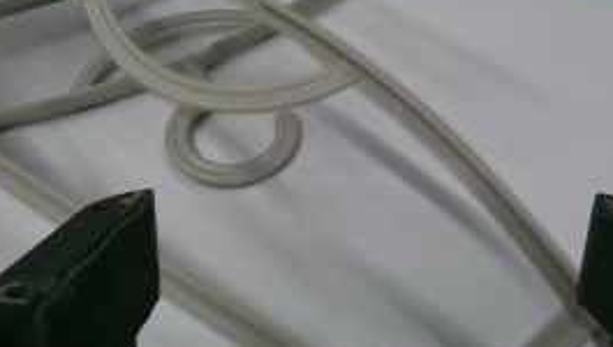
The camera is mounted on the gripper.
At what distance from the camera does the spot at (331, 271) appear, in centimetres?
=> About 20.2 centimetres.
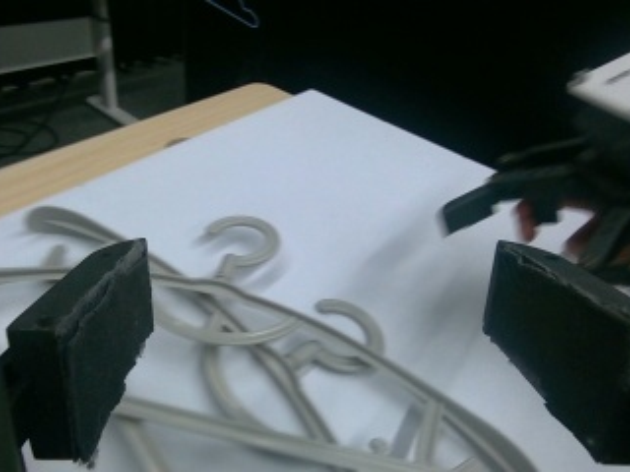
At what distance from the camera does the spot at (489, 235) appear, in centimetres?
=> About 46.3 centimetres.
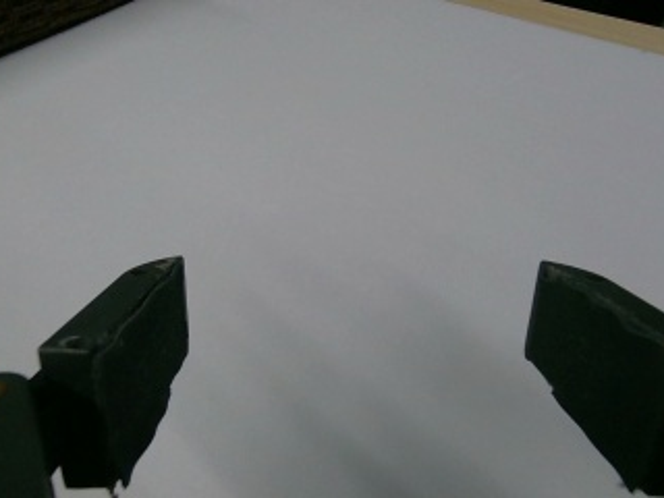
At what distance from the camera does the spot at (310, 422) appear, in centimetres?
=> About 16.5 centimetres.
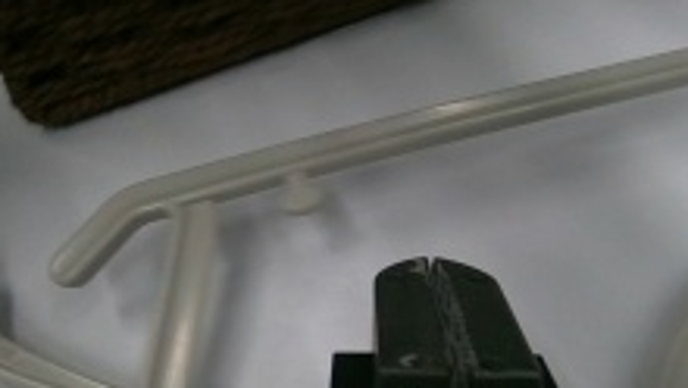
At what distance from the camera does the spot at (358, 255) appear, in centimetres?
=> About 17.7 centimetres.
